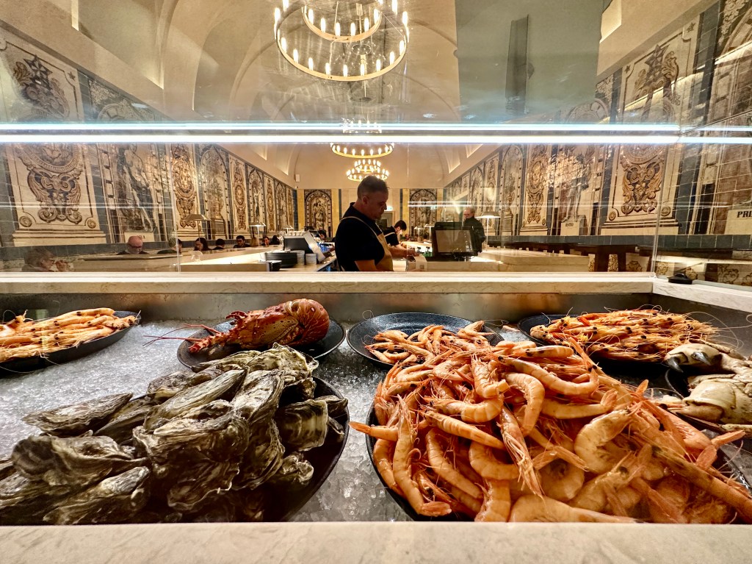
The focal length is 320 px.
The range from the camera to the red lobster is 50.9 centimetres.
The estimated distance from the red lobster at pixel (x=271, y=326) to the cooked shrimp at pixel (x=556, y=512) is 42.0 centimetres.
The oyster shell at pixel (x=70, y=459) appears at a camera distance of 24.1 centimetres.
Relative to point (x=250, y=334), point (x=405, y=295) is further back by 14.3 centimetres.
